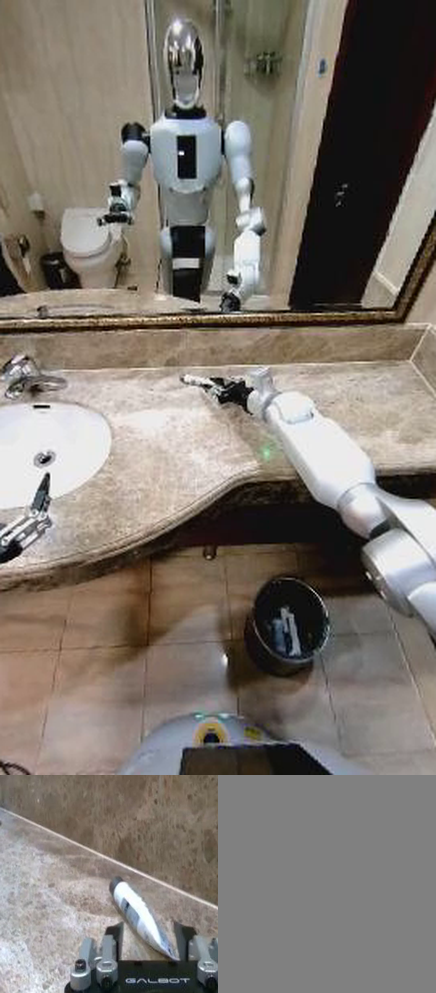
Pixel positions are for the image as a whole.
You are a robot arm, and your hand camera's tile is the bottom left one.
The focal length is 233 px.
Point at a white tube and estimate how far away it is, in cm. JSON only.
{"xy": [138, 915], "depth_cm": 24.5}
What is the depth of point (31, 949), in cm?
23.3
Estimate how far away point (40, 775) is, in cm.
44.0
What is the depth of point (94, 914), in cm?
27.4
